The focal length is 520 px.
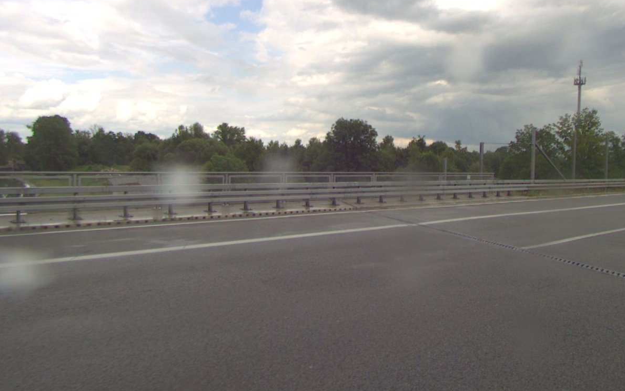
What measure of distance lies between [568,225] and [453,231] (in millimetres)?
3709

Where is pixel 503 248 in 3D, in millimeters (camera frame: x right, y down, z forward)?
(3408, 908, 9426)

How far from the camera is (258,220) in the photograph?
13880mm

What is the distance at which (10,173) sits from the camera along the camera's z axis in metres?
13.3

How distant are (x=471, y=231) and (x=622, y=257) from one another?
3.66m

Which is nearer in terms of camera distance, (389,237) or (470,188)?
(389,237)

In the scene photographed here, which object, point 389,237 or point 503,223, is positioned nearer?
point 389,237

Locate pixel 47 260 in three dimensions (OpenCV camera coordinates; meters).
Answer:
(-3.93, 0.92, 7.73)

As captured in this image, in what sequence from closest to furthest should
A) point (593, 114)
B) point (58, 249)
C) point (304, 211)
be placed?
point (58, 249), point (304, 211), point (593, 114)

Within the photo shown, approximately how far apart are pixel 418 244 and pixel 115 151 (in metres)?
5.71

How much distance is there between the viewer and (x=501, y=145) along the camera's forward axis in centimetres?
3161

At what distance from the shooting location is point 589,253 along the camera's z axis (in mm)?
9122

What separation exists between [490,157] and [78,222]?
2509 cm

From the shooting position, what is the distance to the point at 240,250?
8908 mm

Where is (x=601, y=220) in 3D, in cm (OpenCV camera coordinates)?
(803, 66, 1469)

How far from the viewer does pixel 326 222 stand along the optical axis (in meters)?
13.7

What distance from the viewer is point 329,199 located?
20308 mm

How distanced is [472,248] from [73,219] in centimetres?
945

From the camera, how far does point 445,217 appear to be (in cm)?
1520

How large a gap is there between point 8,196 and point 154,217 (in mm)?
3509

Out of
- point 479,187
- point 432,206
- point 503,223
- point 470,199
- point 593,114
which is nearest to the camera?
point 503,223

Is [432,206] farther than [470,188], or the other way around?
[470,188]

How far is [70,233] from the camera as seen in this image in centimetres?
1099
